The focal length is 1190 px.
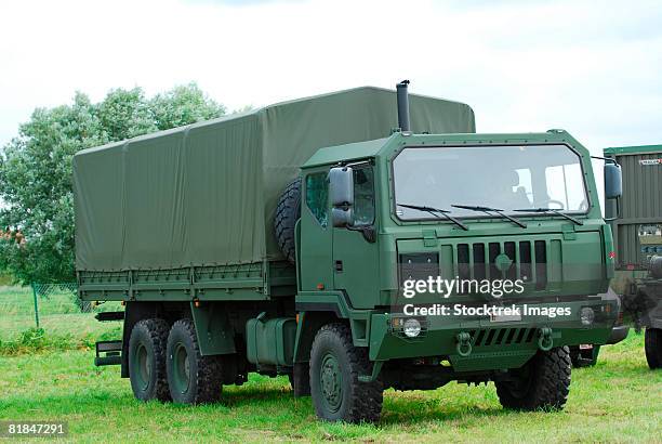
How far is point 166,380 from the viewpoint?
15.8m

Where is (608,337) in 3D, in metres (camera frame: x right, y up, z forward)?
(2.75, -1.14, 11.77)

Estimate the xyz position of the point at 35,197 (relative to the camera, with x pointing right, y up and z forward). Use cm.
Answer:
(-1183, 97, 4753)

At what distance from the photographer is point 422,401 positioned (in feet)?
46.0

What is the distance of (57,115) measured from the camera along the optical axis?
159 feet

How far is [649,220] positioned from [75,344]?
13.3m

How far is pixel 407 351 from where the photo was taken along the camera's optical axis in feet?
36.0

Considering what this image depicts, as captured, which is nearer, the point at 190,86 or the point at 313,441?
the point at 313,441

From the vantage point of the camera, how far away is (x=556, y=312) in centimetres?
1134

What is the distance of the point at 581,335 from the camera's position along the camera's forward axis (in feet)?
38.1

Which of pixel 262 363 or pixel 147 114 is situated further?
pixel 147 114

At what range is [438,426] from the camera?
11.4 meters

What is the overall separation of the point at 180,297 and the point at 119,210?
250cm

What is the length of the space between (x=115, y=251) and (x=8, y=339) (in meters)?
10.5

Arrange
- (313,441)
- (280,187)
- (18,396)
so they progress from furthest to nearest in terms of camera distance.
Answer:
1. (18,396)
2. (280,187)
3. (313,441)

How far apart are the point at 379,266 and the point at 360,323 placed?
74 centimetres

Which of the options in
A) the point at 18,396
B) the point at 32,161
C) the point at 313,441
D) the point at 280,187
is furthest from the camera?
the point at 32,161

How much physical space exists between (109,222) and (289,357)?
551 centimetres

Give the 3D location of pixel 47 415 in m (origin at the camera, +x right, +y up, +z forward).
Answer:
(-3.47, -2.36, 14.52)

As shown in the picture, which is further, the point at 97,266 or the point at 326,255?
the point at 97,266

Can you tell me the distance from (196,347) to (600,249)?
5.54m

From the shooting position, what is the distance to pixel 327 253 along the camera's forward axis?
38.7ft

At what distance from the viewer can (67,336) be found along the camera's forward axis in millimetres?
26781
